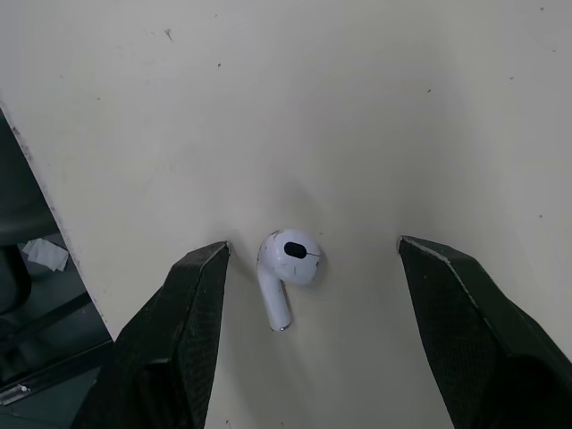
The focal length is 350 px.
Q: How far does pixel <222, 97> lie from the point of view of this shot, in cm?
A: about 9.9 centimetres
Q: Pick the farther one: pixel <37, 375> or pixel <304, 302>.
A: pixel <37, 375>
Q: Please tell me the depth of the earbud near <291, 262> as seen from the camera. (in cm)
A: about 9.8 centimetres
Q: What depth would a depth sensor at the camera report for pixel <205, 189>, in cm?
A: about 10.1 centimetres
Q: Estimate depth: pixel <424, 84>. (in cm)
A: about 9.9 centimetres
